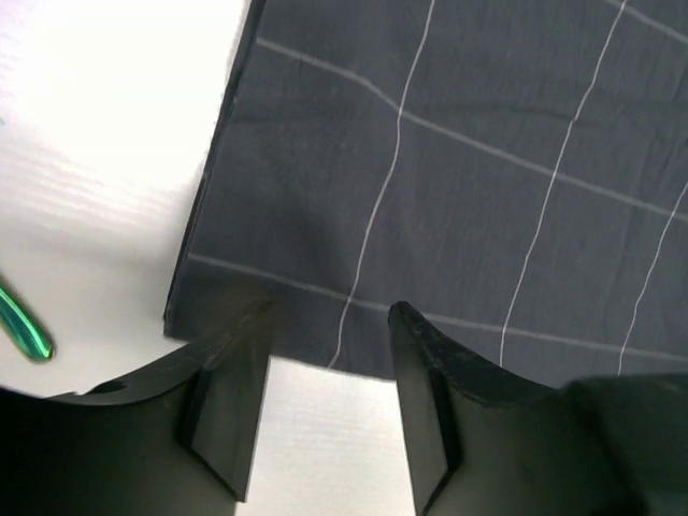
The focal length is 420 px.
Looking at the image, does the iridescent spoon sit to the right of the end effector?
[1] Yes
[2] No
2

